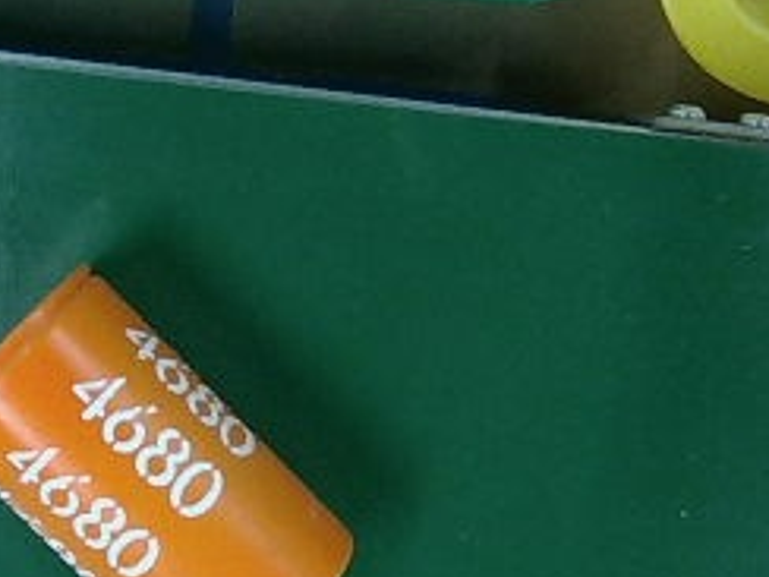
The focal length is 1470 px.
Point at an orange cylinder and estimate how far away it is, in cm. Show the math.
Location: (89, 424)
Edges: (70, 565), (228, 406)
Size in pixels = √((228 − 70)² + (565 − 406)²) = 224 px
Actual size ≈ 4.5 cm
Distance = focal length × actual size ÷ size in pixels = 1470 × 4.5 ÷ 224 = 29.5 cm
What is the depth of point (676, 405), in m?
0.313
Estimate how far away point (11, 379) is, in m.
0.289
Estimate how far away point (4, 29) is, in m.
0.365
